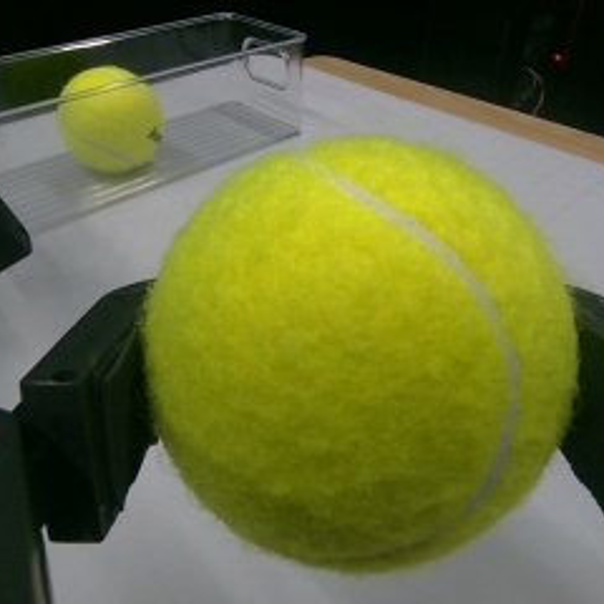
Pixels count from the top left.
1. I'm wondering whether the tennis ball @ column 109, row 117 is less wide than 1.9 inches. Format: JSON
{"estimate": false}
